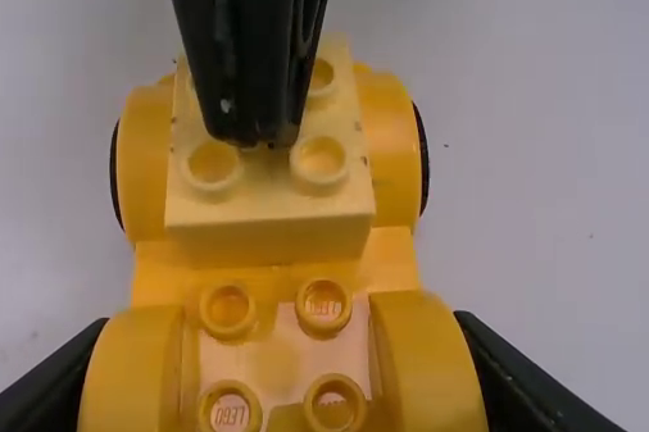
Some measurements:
What is the separation between the fingertips and the pale yellow brick at <269, 210>?
Answer:
1.3 inches
